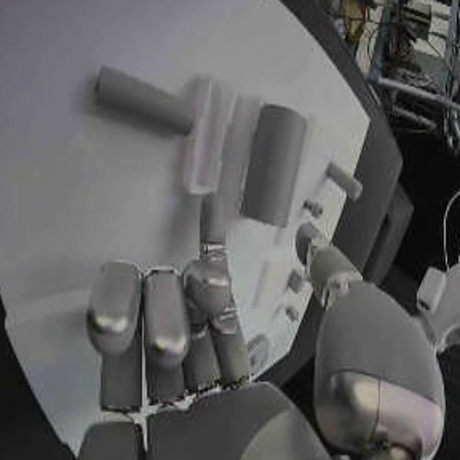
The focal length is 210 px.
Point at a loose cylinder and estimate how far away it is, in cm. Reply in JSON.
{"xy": [144, 101], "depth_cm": 8.0}
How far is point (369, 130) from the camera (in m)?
0.28
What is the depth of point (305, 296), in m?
0.34
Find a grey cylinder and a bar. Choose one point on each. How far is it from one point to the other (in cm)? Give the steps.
Grey cylinder: at (272, 165), depth ≈ 12.7 cm
Bar: at (202, 136), depth ≈ 11.3 cm
Offset in the image plane ≈ 4.2 cm
Depth offset = 12.7 − 11.3 = 1.4 cm
Straight-line distance = √(offset in the image plane² + depth offset²) = √(4.2² + 1.4²) = 4.4 cm
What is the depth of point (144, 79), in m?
0.08
